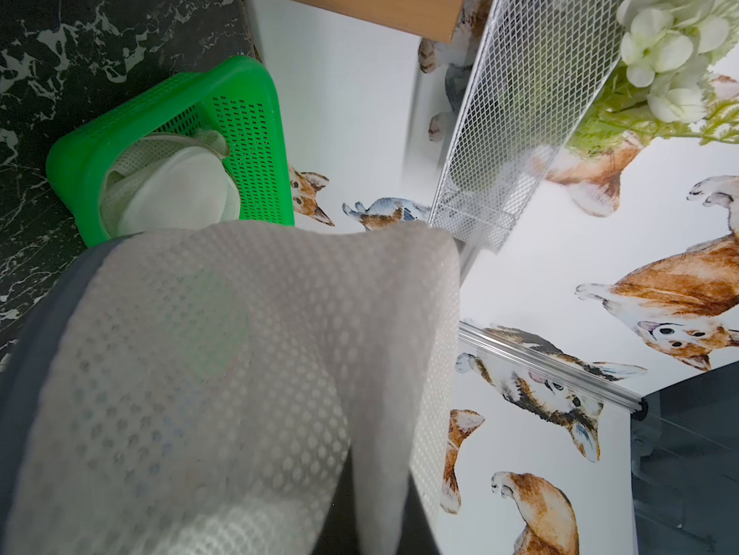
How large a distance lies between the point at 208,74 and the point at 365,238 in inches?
13.93

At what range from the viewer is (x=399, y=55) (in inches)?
17.05

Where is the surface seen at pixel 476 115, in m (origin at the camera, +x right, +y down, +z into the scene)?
(0.107, -0.151, 0.319)

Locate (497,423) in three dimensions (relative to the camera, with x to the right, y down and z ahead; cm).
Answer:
(30.6, 32.3, 77.9)

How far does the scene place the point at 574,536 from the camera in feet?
2.210

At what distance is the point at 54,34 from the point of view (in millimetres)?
272

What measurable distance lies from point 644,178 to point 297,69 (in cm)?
52.2

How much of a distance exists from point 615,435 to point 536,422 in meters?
0.185

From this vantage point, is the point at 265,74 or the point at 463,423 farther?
the point at 463,423

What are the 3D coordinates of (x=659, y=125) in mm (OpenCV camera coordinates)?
(222, -109, 242)

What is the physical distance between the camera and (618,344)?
27.10 inches

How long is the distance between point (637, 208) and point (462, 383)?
522 mm

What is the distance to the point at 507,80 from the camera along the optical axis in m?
0.285

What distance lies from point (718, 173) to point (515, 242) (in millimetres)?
271

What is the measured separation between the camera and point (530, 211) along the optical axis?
0.537m

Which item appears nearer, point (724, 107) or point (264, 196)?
point (724, 107)

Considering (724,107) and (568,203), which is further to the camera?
(568,203)

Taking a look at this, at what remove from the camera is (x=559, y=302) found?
673mm

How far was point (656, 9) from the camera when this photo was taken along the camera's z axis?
7.97 inches

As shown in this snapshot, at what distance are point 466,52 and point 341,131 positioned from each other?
9.56 inches

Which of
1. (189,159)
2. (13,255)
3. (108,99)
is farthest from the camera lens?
(189,159)

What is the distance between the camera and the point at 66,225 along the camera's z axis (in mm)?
335

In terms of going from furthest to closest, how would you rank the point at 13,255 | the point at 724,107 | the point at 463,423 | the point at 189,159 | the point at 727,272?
the point at 463,423 → the point at 727,272 → the point at 189,159 → the point at 13,255 → the point at 724,107
